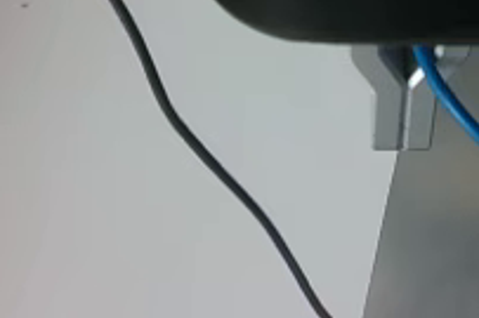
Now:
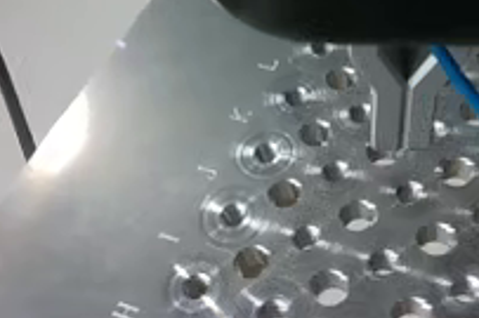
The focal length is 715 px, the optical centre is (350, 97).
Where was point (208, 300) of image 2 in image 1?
out of view
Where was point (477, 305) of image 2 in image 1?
out of view
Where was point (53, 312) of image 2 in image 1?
out of view
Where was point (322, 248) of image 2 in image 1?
out of view
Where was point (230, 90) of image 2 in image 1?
out of view
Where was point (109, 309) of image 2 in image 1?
out of view
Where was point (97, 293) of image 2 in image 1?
out of view
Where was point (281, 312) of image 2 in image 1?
out of view
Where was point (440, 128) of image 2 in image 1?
out of view
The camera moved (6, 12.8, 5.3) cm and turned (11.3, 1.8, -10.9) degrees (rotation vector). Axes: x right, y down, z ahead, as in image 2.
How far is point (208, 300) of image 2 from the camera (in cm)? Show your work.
Same point in image 1: out of view, so can't triangulate
Depth by eye ≈ 16.9 cm
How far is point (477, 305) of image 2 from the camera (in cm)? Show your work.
Same point in image 1: out of view, so can't triangulate
Depth by eye ≈ 16.2 cm
